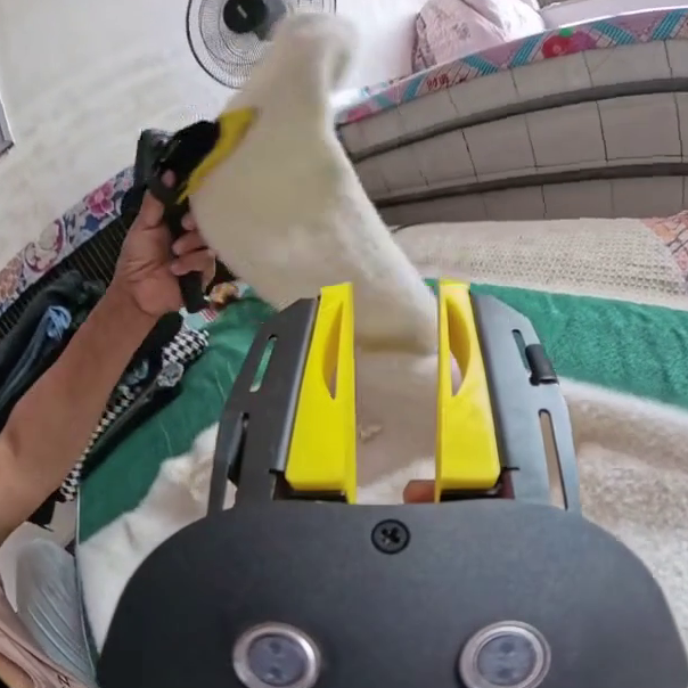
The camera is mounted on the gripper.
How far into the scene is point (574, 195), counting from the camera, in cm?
91.2
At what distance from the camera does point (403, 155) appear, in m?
1.351
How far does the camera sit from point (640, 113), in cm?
54.2
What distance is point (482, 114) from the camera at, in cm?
95.3
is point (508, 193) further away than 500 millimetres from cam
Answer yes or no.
yes
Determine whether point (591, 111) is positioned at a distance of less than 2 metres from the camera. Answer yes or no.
yes
